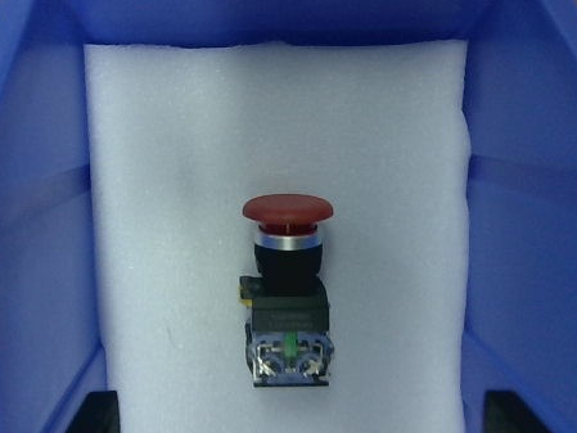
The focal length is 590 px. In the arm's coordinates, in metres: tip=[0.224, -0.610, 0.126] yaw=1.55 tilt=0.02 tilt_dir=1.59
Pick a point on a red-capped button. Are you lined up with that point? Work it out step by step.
Red-capped button: at (284, 215)
Where the gripper would land: (285, 306)
Error right in the picture ≈ -0.001 m
Error up in the picture ≈ 0.037 m
Picture right, in the arm's axes = (cos(yaw), sin(yaw)) = (cos(1.55), sin(1.55)) = (0.021, 1.000)
Picture up, in the arm's axes = (-sin(yaw), cos(yaw)) = (-1.000, 0.021)
Move = error right · picture right + error up · picture up = -0.001 · (0.021, 1.000) + 0.037 · (-1.000, 0.021) = (-0.037, 0.000) m
Goal = tip + move = (0.224, -0.610) + (-0.037, 0.000) = (0.187, -0.610) m
Distance to move = √((-0.037)² + 0.000²) = 0.037 m
Lined up (within 0.02 m)? 0.037 ≥ 0.02, so no
